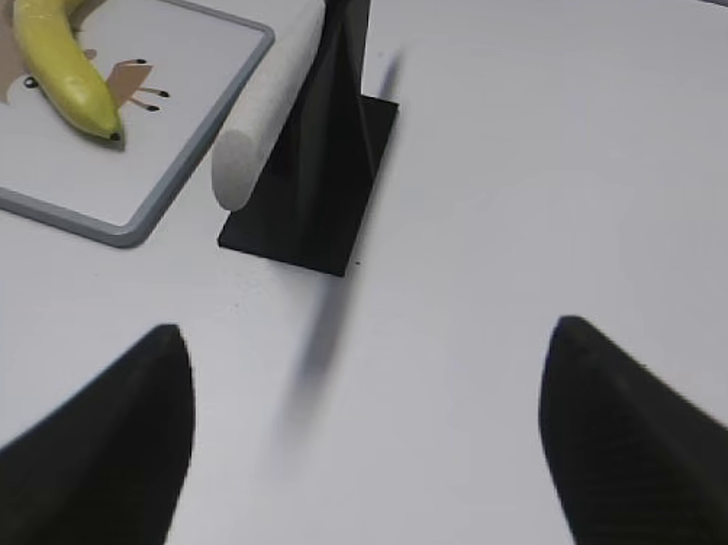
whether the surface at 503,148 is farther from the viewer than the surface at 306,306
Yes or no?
yes

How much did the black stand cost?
Can't tell from the photo

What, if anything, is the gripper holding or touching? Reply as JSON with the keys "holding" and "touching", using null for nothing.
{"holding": null, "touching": null}

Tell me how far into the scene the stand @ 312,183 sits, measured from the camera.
16.0 in

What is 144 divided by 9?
It's 16

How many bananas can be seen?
There is one banana.

